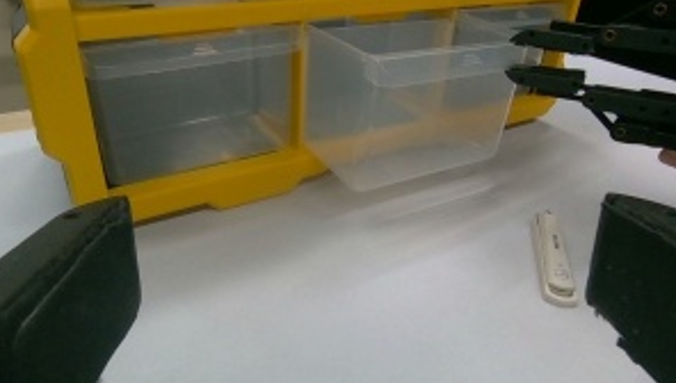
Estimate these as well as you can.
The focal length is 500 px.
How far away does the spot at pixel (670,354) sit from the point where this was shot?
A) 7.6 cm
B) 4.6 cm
A
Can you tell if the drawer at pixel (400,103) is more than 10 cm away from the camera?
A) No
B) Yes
B
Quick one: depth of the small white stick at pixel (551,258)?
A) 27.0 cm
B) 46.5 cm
A
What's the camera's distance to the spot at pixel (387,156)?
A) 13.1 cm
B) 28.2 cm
B
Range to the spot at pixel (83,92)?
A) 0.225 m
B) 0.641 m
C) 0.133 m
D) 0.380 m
A
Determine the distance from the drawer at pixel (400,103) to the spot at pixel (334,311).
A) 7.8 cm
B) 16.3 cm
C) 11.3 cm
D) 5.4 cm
C
